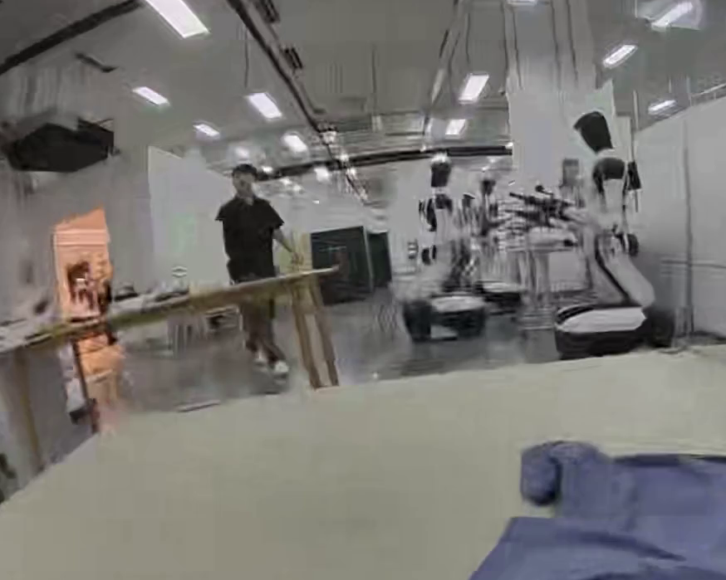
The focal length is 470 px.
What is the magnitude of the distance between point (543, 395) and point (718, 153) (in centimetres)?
291.6

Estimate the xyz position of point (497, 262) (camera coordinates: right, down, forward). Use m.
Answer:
(1.465, -0.332, 5.147)

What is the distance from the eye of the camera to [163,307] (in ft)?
6.347

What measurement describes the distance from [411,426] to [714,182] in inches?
122.82

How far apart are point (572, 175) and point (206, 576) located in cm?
611.8

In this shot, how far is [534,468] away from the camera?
0.525m

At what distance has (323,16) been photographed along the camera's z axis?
7.345 m

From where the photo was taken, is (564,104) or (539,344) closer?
(539,344)

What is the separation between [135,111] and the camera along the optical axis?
8142 mm

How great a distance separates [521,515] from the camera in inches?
17.31

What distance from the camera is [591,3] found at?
20.590ft

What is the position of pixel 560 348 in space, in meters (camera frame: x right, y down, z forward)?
(1.157, 0.321, 2.605)

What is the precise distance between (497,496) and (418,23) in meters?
8.530

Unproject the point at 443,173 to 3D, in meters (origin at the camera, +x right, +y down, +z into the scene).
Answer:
(0.637, -1.017, 4.006)

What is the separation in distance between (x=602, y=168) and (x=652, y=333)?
0.979 meters

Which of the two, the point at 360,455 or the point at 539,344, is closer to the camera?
the point at 360,455

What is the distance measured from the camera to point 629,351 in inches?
91.04

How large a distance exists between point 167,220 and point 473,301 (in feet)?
17.440

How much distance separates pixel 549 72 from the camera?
18.365 feet

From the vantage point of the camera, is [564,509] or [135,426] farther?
[135,426]

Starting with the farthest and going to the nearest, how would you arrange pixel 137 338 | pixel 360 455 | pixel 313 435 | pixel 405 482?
pixel 137 338
pixel 313 435
pixel 360 455
pixel 405 482

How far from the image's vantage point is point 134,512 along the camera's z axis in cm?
64.2

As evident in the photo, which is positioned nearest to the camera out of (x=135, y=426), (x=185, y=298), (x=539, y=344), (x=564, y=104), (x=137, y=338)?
(x=135, y=426)
